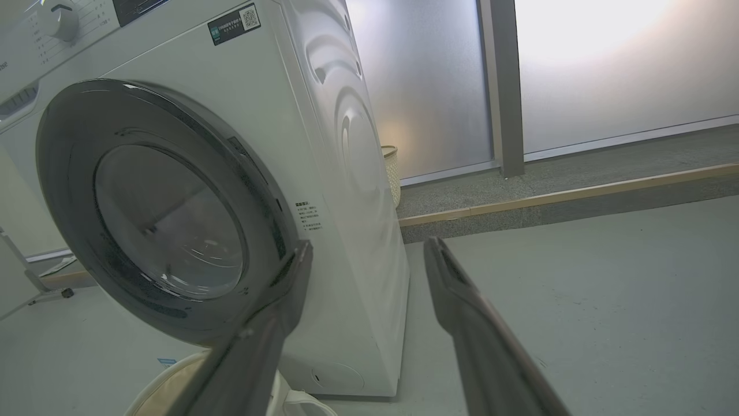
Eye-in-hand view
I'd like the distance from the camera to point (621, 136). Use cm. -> Its depth is about 121.7 cm.
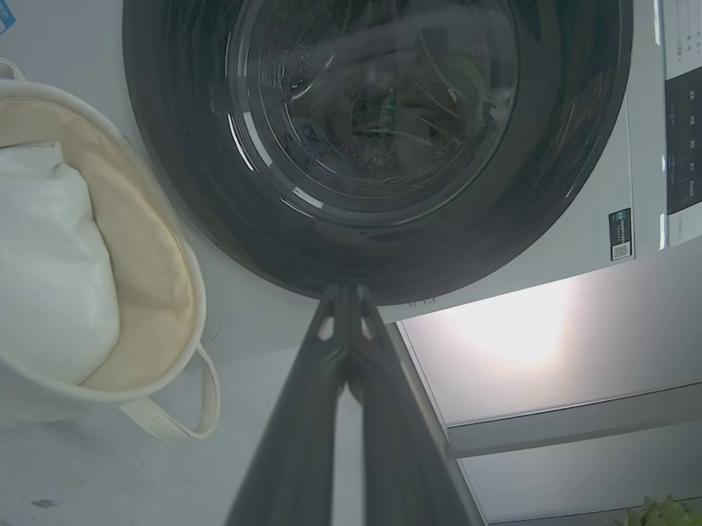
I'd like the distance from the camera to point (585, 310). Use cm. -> Its depth is about 156.6 cm.
